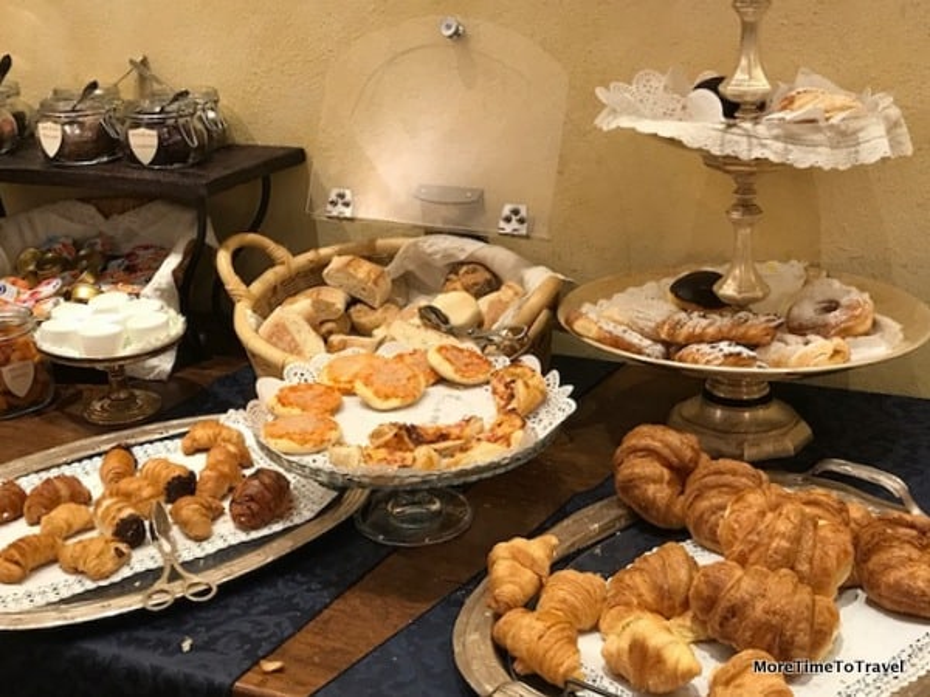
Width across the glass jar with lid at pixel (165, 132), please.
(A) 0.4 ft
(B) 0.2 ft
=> A
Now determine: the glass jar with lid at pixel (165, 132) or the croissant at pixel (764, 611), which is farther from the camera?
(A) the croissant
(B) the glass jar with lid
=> B
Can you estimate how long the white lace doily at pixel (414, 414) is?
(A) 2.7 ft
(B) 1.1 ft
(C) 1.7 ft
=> B
